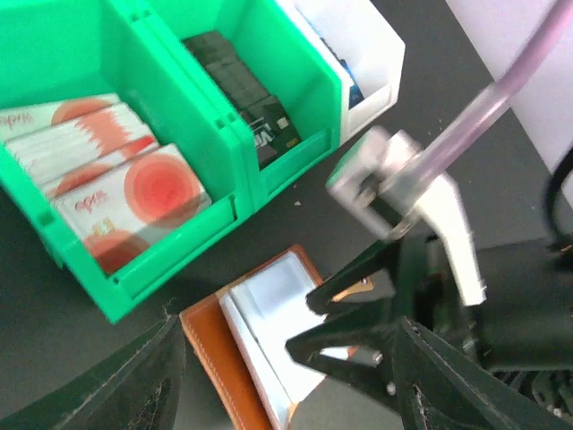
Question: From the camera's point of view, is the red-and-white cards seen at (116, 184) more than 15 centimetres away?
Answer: yes

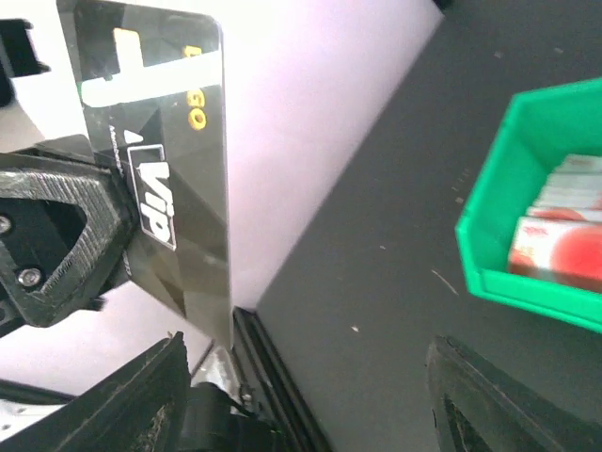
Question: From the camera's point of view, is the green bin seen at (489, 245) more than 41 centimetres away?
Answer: no

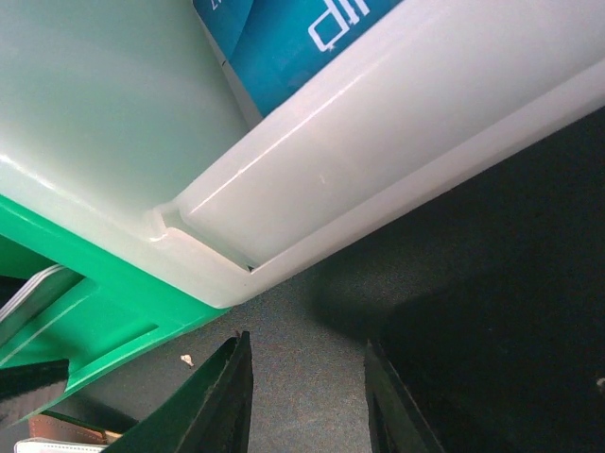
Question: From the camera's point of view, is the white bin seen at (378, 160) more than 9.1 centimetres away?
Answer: no

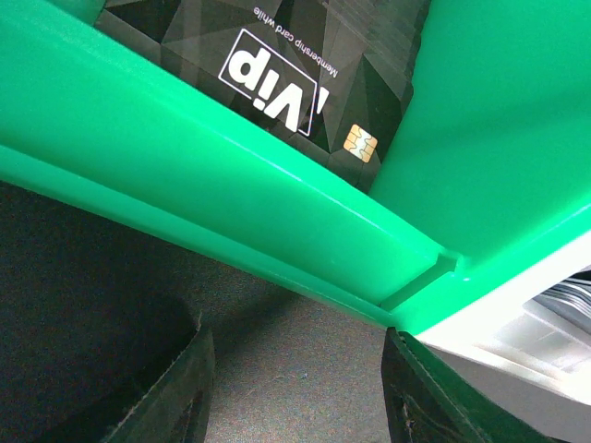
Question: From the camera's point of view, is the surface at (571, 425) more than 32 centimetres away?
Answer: no

